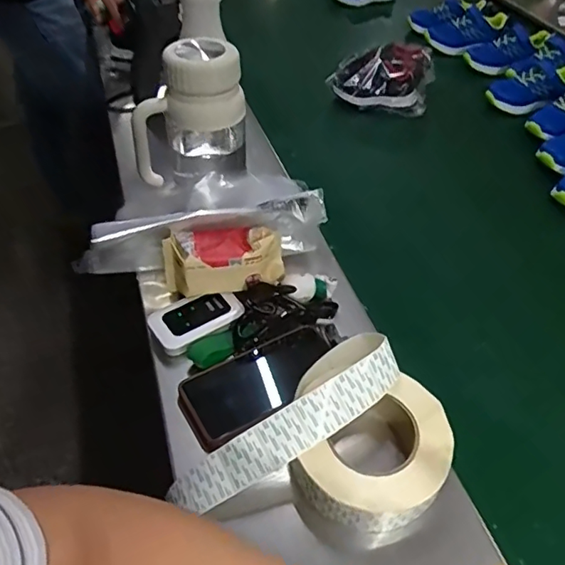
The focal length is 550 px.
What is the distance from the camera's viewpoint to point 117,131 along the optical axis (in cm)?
97.8

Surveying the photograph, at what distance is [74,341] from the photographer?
1.55m

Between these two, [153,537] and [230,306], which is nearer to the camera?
[153,537]

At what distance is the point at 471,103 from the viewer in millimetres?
1095

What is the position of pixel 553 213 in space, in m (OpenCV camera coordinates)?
(0.420, -0.108, 0.851)

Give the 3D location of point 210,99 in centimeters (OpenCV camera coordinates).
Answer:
(-8.9, -22.4, 67.4)

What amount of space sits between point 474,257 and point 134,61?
749 millimetres

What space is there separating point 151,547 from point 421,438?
9.73 inches

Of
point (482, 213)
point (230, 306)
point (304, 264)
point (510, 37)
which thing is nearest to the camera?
point (230, 306)

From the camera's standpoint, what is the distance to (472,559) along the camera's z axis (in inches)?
17.49

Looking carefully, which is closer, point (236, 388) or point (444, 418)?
point (444, 418)

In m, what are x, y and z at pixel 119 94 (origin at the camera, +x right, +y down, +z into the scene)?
(-0.305, -0.351, 1.024)

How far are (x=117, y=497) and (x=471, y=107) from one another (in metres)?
1.01

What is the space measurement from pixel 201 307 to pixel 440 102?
2.456ft

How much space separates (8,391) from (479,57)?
1.49 m

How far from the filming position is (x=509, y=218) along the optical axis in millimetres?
883

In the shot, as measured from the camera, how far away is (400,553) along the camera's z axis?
45.4 cm

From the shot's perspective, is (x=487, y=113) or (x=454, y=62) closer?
(x=487, y=113)

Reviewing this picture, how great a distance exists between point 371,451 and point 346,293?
205mm

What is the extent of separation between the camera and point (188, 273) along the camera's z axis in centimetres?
59.1

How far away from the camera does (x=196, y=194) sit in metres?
0.70

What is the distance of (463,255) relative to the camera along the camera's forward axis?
35.99 inches

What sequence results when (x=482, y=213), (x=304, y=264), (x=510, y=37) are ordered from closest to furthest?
(x=304, y=264) < (x=482, y=213) < (x=510, y=37)
